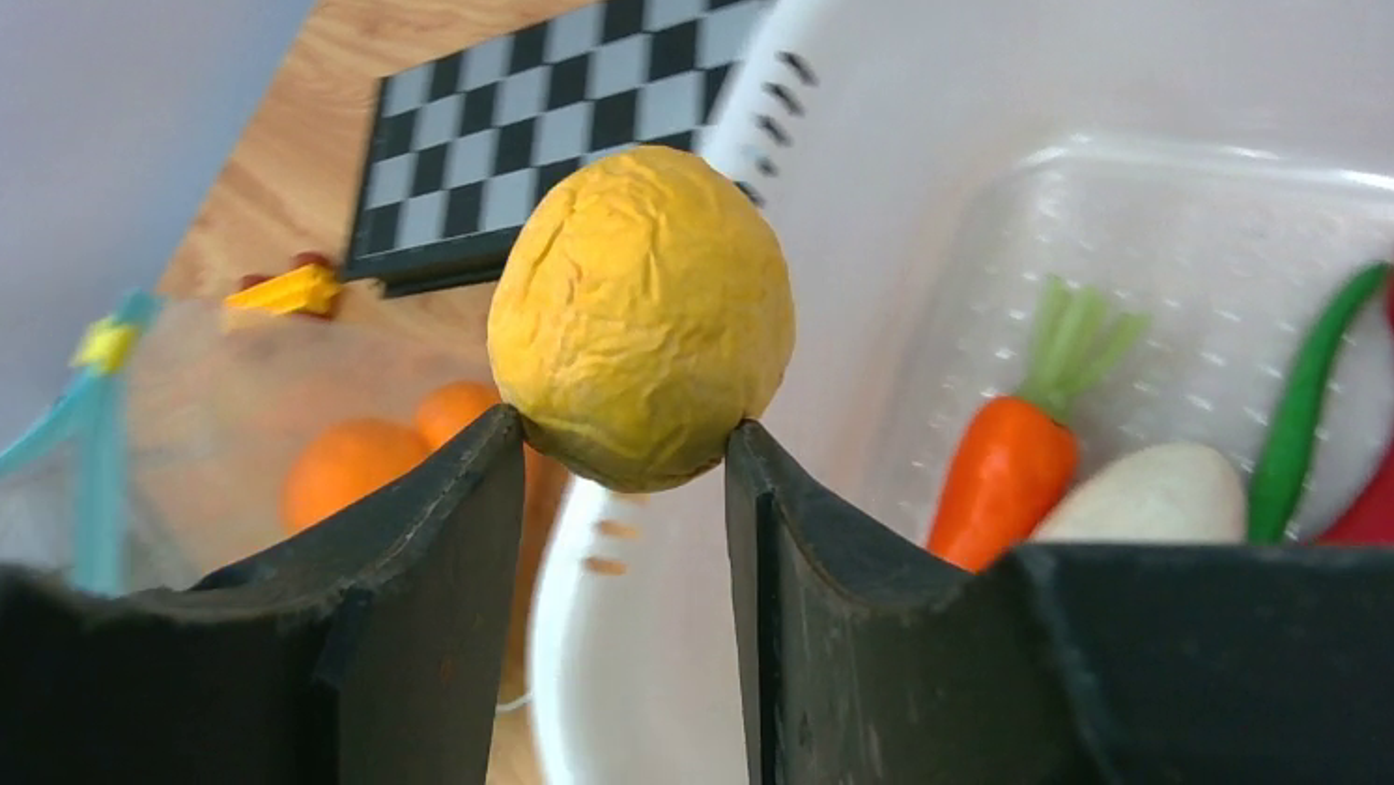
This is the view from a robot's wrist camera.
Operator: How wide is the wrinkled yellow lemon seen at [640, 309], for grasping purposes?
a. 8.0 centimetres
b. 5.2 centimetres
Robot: b
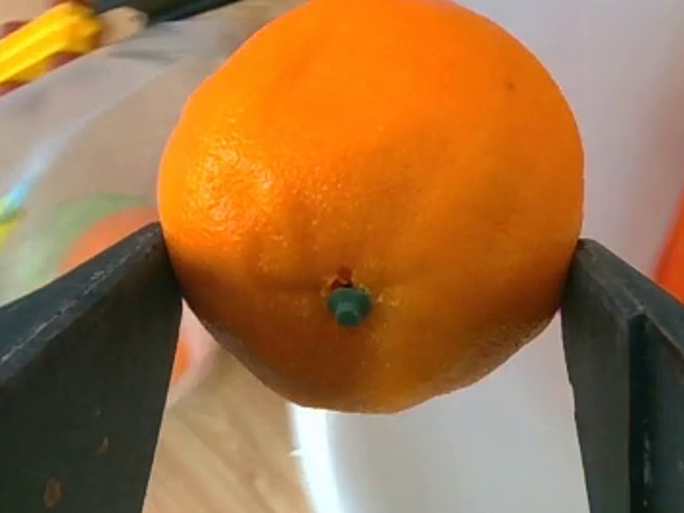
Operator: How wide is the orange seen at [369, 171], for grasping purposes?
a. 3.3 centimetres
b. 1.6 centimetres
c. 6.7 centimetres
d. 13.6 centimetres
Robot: c
